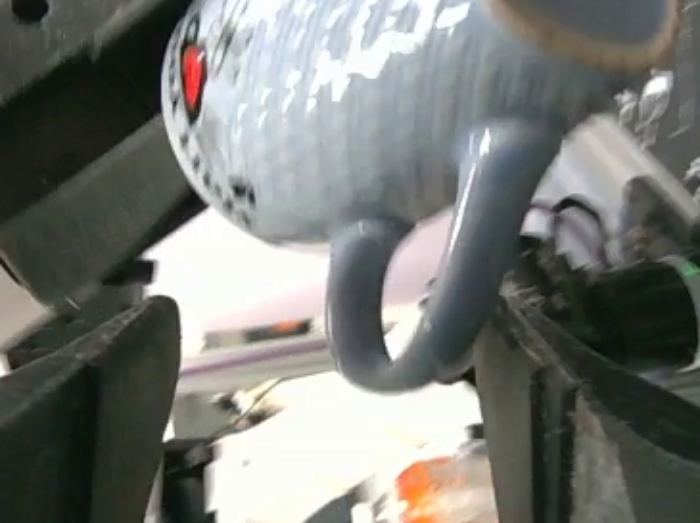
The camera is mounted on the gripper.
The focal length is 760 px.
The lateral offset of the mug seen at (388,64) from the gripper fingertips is 1.0 cm right.
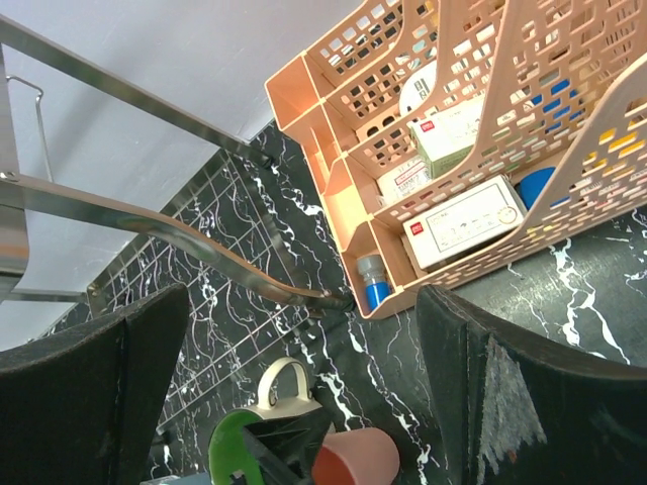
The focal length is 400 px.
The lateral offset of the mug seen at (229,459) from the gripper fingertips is 9.6 cm left.
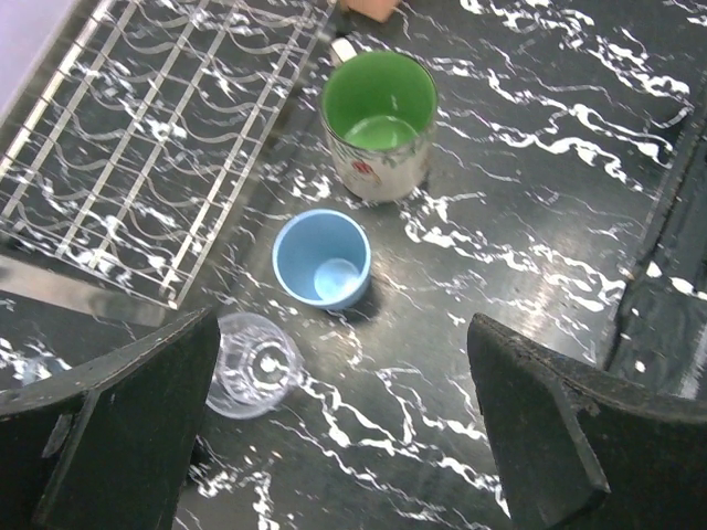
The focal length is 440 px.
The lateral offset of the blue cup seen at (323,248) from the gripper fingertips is 2.1 cm left.
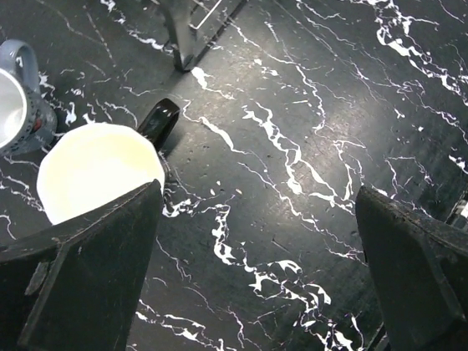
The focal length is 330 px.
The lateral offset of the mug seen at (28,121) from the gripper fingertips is 17.7 cm left.
